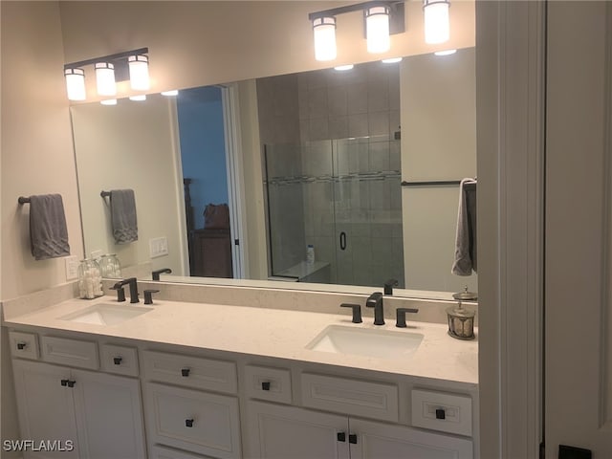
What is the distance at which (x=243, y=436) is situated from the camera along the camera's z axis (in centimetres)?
174

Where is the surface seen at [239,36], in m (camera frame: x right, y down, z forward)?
(-0.31, -0.90, 2.18)

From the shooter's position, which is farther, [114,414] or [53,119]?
[53,119]

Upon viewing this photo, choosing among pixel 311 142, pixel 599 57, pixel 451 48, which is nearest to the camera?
pixel 599 57

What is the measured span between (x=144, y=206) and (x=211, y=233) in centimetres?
51

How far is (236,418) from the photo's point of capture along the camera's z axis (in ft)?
5.68

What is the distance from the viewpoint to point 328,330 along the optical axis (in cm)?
191

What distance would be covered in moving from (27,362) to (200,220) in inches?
42.0

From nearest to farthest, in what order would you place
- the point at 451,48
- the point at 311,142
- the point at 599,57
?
1. the point at 599,57
2. the point at 451,48
3. the point at 311,142

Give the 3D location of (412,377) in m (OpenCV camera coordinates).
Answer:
(0.33, 0.46, 1.44)

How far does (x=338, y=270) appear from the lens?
219cm

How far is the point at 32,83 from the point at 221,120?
1.02m

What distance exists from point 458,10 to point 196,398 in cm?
180

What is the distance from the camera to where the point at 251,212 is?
236cm

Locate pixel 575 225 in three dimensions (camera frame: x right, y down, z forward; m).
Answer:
(0.51, -0.01, 0.88)

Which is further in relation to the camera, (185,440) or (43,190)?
(43,190)

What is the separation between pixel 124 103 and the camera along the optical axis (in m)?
2.61

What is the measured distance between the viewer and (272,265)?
7.61 ft

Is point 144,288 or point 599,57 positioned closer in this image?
point 599,57

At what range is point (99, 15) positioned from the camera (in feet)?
8.11

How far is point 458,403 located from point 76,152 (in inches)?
93.7

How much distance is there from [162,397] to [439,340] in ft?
3.67

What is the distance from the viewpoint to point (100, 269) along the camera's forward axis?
2697mm
